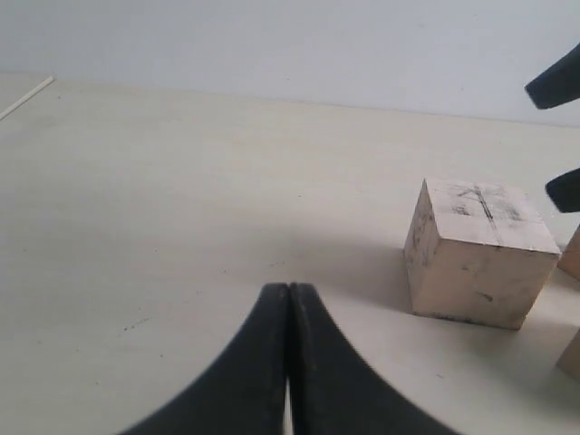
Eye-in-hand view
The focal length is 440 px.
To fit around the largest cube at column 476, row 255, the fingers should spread 11 centimeters.
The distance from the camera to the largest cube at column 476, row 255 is 30 centimeters.
